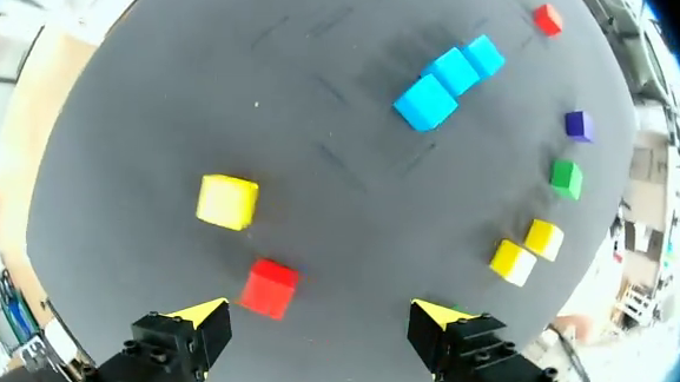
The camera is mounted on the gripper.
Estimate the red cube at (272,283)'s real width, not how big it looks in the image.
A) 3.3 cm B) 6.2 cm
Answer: A) 3.3 cm
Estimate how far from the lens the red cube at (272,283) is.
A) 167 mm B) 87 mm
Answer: A) 167 mm
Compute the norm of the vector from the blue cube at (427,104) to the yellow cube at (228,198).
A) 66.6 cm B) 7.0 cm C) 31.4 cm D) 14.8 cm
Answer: D) 14.8 cm
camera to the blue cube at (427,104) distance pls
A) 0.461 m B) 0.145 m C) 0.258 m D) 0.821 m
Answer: B) 0.145 m
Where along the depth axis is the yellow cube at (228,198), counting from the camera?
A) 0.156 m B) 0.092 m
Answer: A) 0.156 m
